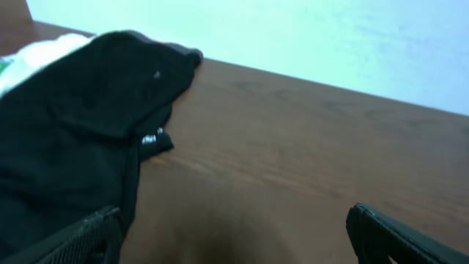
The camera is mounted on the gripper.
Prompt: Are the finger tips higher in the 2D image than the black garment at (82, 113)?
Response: No.

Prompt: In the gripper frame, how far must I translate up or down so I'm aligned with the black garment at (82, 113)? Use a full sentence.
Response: The up/down offset of the black garment at (82, 113) from the tool axis, in the tool frame, is 4.4 cm down.

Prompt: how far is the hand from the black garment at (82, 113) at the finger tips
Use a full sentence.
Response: The separation between the fingertips and the black garment measures 30.7 cm.

